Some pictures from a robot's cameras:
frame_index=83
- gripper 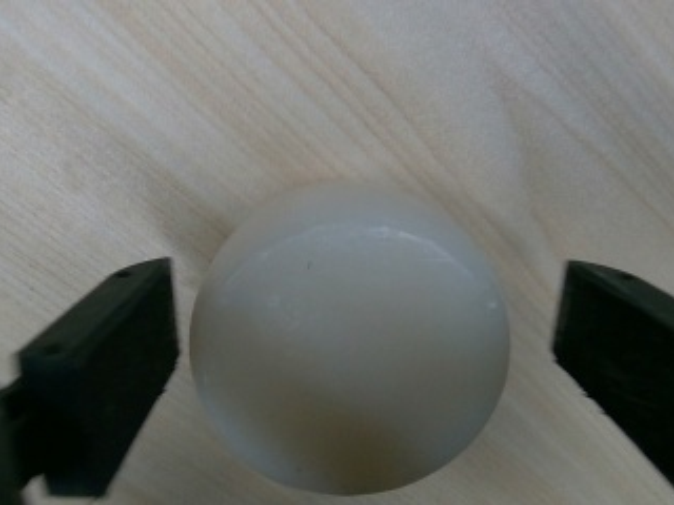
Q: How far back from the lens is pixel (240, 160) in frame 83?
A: Seen from the camera, pixel (240, 160) in frame 83 lies at a depth of 4.3 inches.
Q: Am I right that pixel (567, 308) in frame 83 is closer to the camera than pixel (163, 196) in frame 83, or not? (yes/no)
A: Yes
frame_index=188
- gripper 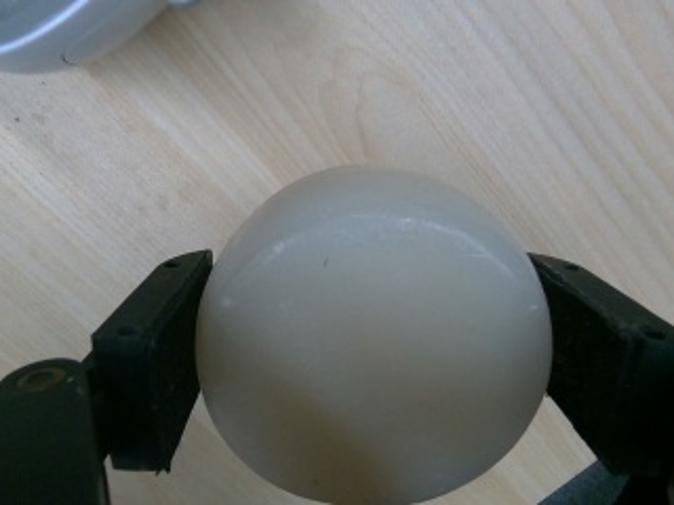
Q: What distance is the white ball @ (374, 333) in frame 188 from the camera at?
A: The scene depth at the white ball @ (374, 333) in frame 188 is 3.0 inches.
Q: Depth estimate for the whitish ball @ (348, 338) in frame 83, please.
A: The whitish ball @ (348, 338) in frame 83 appears at a camera distance of 3.2 inches.
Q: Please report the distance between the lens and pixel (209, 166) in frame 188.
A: The distance between the lens and pixel (209, 166) in frame 188 is 6.8 inches.
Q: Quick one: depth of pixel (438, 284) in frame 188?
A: The estimated depth of pixel (438, 284) in frame 188 from the camera is 3.0 inches.
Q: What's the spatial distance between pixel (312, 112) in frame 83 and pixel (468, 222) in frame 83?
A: The distance from pixel (312, 112) in frame 83 to pixel (468, 222) in frame 83 is 1.9 inches.
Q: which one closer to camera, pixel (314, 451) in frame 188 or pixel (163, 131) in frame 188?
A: Measured from the camera, the closer of pixel (314, 451) in frame 188 and pixel (163, 131) in frame 188 is pixel (314, 451) in frame 188.
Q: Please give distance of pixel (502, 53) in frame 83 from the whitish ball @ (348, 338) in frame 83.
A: The straight-line distance between pixel (502, 53) in frame 83 and the whitish ball @ (348, 338) in frame 83 is 3.0 inches.
